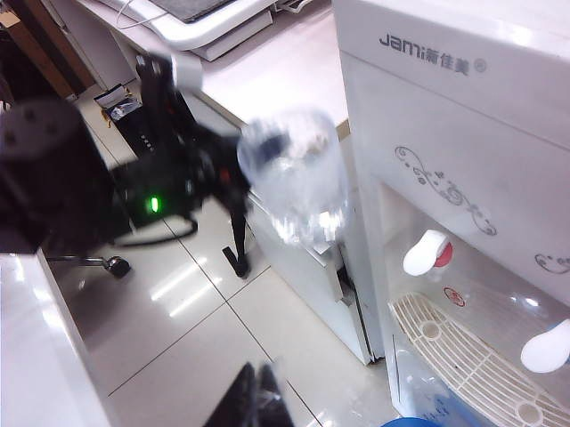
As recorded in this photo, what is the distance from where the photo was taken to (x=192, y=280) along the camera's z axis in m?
1.35

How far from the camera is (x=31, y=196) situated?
0.25 meters

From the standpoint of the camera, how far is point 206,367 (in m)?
1.14

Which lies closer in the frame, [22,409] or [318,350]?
[22,409]

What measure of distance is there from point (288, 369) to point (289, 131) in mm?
920

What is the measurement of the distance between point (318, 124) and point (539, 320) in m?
0.25

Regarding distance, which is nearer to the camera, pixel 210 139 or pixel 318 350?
pixel 210 139

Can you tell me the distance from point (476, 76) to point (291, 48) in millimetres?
460

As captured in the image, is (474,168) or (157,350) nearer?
(474,168)

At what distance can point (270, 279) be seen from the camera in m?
1.27

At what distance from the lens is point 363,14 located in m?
0.23

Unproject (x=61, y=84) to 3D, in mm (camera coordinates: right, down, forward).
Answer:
(-1249, -700, 2218)

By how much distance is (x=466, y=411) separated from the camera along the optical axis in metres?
0.44

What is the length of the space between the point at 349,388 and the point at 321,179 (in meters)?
0.87

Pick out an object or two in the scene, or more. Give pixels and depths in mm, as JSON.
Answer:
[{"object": "white drip grille", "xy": [464, 355], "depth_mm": 454}, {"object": "mug", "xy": [299, 183], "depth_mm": 288}]

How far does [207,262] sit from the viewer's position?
1.38 m

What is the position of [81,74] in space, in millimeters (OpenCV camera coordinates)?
(-1139, -755, 2224)

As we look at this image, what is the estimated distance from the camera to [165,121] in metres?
0.30
